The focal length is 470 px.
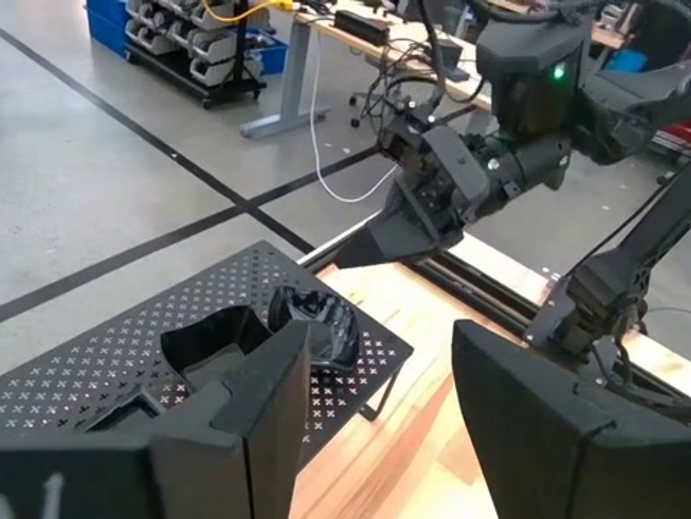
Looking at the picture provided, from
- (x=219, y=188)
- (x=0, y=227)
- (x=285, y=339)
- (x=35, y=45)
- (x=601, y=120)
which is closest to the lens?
(x=285, y=339)

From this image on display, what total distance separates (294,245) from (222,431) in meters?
2.064

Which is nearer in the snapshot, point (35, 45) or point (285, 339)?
point (285, 339)

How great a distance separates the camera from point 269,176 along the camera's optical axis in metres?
2.502

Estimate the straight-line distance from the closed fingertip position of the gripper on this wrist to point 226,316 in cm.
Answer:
32.1

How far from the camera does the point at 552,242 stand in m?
2.610

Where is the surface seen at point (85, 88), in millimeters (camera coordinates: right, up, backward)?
(-1588, 1042, -2818)

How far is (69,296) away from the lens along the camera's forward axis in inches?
64.09

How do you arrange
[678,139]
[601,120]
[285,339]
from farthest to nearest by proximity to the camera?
[678,139] > [601,120] > [285,339]

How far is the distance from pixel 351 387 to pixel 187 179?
213.4 cm

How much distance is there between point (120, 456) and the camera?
0.111 feet

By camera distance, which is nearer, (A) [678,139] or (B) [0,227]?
(B) [0,227]

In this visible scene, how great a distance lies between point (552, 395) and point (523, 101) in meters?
0.314

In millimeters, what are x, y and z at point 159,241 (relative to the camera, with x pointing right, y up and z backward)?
(-781, 75, -1942)

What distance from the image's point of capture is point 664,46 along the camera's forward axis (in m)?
3.456

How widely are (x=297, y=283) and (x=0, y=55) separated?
11.359 ft

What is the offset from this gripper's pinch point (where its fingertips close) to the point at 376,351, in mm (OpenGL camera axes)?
(21, -69, -347)

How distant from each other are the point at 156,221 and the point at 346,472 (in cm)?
179.8

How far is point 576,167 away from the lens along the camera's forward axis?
3.494m

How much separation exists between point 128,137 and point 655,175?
3.833 m

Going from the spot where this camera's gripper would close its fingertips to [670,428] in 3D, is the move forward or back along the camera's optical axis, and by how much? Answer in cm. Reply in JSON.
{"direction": "back", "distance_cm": 4.9}

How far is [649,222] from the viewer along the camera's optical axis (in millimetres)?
561

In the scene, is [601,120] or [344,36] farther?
[344,36]

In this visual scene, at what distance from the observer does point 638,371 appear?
0.679 metres

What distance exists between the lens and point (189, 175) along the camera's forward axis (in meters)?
2.355

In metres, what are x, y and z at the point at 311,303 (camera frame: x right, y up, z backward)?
(-0.033, -0.043, -0.452)

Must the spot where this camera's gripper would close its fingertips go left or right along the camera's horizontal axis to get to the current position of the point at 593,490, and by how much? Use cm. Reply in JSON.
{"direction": "right", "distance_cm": 2.1}
